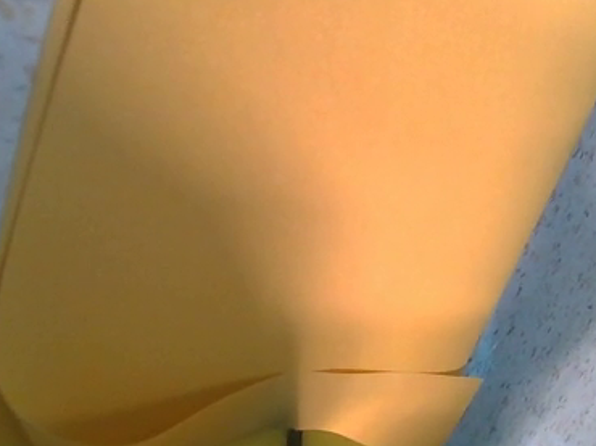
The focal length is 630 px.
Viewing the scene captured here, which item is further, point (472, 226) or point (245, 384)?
point (472, 226)

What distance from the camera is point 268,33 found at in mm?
63

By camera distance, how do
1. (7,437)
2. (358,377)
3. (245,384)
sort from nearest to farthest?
(7,437) < (245,384) < (358,377)

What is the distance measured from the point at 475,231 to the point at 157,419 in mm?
67

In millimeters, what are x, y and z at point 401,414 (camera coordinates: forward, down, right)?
(119, 37, 20)

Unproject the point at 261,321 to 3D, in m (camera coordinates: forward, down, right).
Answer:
(0.079, 0.012, -0.005)

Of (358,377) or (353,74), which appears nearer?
(353,74)

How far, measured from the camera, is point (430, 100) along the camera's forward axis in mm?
88

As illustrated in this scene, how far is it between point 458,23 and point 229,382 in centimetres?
5.7

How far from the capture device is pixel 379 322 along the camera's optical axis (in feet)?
0.329

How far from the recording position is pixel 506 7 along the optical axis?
0.304 feet

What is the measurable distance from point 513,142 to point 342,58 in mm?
51

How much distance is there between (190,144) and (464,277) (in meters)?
0.072

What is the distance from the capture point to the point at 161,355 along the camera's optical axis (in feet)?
0.226

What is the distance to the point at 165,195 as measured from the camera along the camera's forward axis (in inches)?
2.42

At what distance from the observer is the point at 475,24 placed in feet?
0.293

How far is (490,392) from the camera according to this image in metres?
0.159

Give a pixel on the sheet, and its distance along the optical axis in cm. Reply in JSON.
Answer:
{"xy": [318, 140], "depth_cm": 7.5}
